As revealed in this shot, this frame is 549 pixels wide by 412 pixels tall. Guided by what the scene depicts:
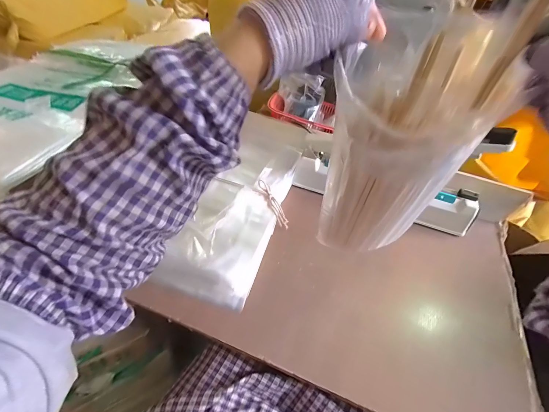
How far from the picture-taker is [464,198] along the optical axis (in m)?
0.609

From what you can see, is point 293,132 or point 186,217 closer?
point 186,217

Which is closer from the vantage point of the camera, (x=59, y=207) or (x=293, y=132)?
(x=59, y=207)

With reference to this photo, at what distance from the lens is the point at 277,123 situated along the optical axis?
0.750 metres

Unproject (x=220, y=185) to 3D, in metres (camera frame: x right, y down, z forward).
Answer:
(-0.126, -0.048, 0.641)

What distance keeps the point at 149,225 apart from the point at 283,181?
476 mm

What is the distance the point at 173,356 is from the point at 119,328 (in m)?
0.683

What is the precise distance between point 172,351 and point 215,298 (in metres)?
0.415

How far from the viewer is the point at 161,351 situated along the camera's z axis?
75.3 centimetres

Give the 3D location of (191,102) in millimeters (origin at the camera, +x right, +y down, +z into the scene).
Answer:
(-53, -66, 175)

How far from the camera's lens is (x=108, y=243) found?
0.192 metres

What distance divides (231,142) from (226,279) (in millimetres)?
339

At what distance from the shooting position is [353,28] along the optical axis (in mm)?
201

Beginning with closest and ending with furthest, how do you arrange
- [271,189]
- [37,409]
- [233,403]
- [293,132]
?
[37,409], [233,403], [271,189], [293,132]

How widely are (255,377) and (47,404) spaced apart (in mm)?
334

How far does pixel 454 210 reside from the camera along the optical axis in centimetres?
61.3

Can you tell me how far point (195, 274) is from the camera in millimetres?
492

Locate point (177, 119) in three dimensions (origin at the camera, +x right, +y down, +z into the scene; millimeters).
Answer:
(-65, -59, 185)

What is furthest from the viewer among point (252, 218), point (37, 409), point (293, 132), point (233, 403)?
point (293, 132)

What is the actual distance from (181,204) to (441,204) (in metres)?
0.605

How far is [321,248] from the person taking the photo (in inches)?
22.71

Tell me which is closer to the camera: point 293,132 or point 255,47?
point 255,47

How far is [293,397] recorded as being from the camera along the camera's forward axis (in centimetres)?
45.3
